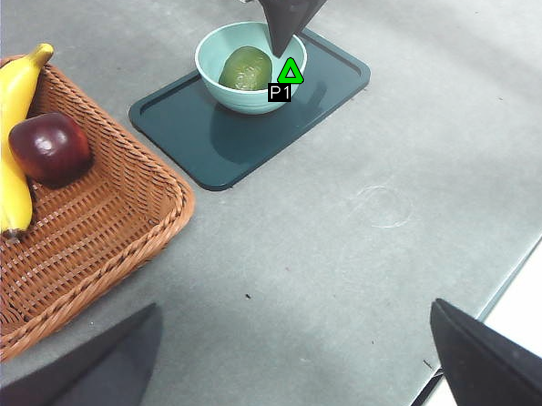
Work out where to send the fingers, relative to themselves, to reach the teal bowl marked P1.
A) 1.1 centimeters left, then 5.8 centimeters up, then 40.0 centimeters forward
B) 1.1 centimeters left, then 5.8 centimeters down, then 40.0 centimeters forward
A
